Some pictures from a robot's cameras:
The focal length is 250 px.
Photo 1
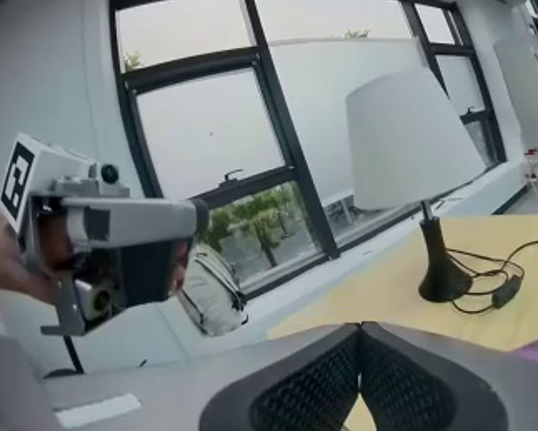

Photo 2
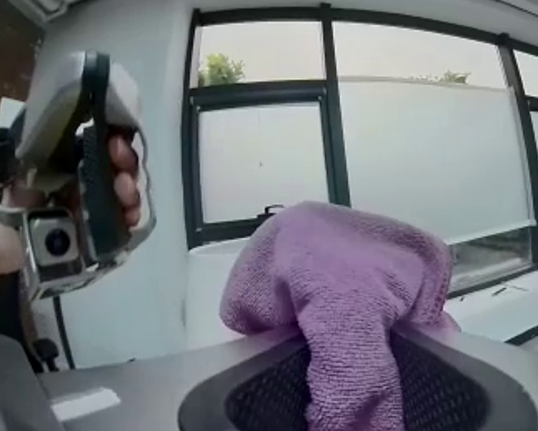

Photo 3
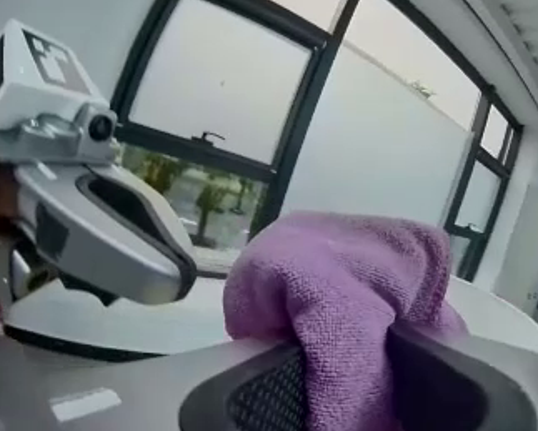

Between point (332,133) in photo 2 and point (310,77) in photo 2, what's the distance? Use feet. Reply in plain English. The distance of point (332,133) in photo 2 from point (310,77) in photo 2 is about 1.5 ft.
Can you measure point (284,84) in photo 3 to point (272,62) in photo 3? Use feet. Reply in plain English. From point (284,84) in photo 3 to point (272,62) in photo 3 it is 0.4 ft.
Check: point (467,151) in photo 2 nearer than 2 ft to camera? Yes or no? no
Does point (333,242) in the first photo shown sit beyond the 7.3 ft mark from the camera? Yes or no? no
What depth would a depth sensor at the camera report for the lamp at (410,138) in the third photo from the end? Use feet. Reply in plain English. Relative to the camera, the lamp at (410,138) in the third photo from the end sits at a depth of 0.8 ft.
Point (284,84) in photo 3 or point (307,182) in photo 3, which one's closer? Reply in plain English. Of point (307,182) in photo 3 and point (284,84) in photo 3, the lower depth value goes to point (284,84) in photo 3.
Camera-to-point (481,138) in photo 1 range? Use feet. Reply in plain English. The range from the camera to point (481,138) in photo 1 is 7.1 ft.
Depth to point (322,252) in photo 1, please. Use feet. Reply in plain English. Looking through the camera, point (322,252) in photo 1 is about 5.7 ft away.
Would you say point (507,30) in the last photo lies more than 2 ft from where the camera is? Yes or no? yes
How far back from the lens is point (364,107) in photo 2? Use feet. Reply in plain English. The camera sees point (364,107) in photo 2 at a depth of 4.9 ft.
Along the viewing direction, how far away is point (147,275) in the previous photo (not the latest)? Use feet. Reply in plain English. Point (147,275) in the previous photo (not the latest) lies at roughly 4.3 ft from the camera.
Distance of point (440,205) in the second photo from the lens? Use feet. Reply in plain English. The z-distance from the camera to point (440,205) in the second photo is 4.7 ft.
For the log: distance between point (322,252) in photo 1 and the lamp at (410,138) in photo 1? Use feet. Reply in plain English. The segment joining point (322,252) in photo 1 and the lamp at (410,138) in photo 1 has a length of 5.1 ft.
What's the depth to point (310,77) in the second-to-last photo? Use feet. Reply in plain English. Along the camera's viewing axis, point (310,77) in the second-to-last photo is 5.0 ft out.
